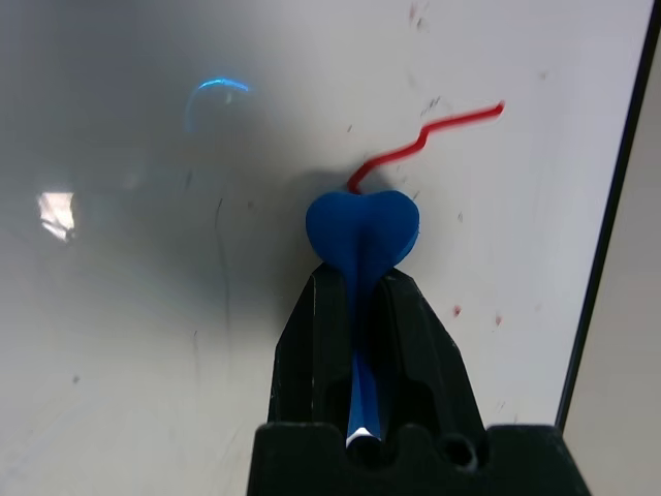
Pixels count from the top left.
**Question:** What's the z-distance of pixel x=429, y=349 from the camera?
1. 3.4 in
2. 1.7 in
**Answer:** 1. 3.4 in

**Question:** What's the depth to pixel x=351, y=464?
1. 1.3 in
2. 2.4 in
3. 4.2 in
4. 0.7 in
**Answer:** 2. 2.4 in

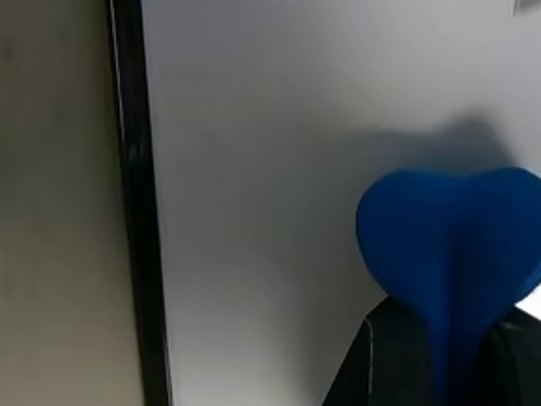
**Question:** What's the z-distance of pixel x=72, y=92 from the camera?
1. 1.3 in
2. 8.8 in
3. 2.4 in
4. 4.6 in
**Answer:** 4. 4.6 in

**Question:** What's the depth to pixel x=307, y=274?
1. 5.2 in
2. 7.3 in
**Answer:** 1. 5.2 in

